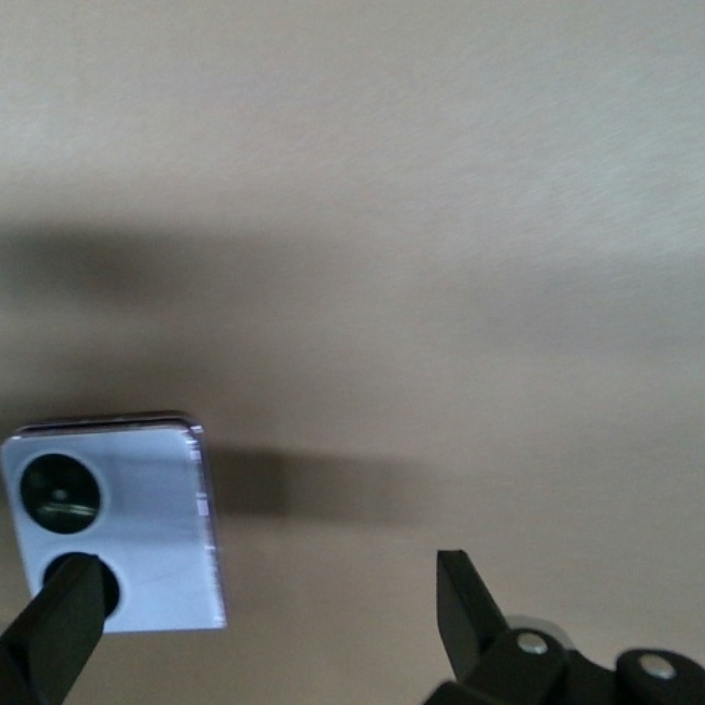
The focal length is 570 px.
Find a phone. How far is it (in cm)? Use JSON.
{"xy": [113, 488], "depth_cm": 20.1}
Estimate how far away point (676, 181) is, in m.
0.18
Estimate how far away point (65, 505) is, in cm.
20.3
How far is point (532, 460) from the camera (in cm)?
20.8
